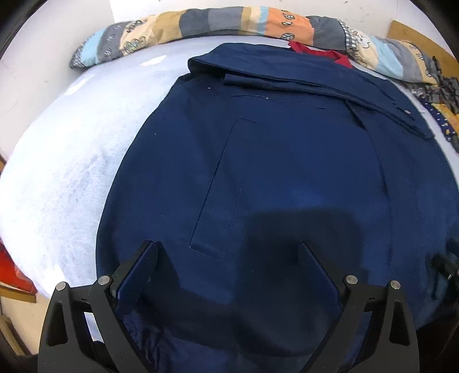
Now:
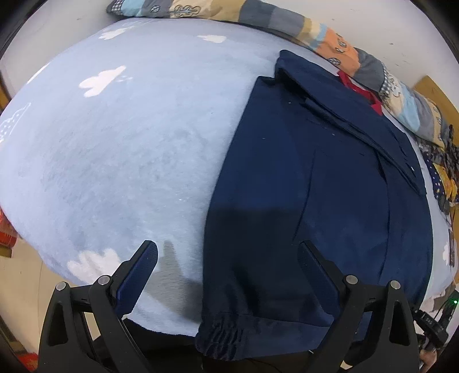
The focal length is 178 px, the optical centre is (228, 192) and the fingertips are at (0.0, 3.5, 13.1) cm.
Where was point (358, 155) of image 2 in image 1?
[314, 109]
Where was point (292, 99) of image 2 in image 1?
[214, 84]
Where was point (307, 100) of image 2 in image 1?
[228, 76]
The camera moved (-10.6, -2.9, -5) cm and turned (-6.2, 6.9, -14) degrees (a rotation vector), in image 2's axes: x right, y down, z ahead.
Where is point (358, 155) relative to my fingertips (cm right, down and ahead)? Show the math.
In image 1: (314, 109)
Lens distortion: too large to triangulate
Estimated depth ≈ 21.8 cm
Right of the camera ≈ 20.2 cm
Down from the camera ≈ -5.8 cm
Offset = (right, down, depth) − fingertips = (20.2, -5.8, 21.8) − (0.0, 3.5, 13.1) = (20.2, -9.3, 8.7) cm
Between the fingers? no
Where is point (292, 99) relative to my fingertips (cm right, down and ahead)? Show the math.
In image 1: (214, 84)
Lens distortion: too large to triangulate
Estimated depth ≈ 22.9 cm
Right of the camera ≈ 9.6 cm
Down from the camera ≈ -13.9 cm
Offset = (right, down, depth) − fingertips = (9.6, -13.9, 22.9) − (0.0, 3.5, 13.1) = (9.6, -17.4, 9.8) cm
Between the fingers? no
